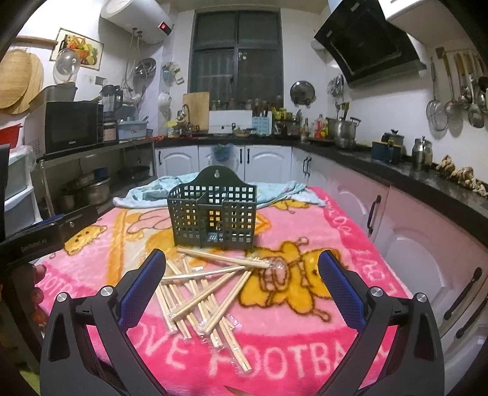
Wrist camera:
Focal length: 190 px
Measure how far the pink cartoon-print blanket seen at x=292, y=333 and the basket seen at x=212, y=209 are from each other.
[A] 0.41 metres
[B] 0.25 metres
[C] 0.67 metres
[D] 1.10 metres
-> B
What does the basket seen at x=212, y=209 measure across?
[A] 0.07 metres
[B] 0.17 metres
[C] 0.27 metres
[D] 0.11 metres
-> B
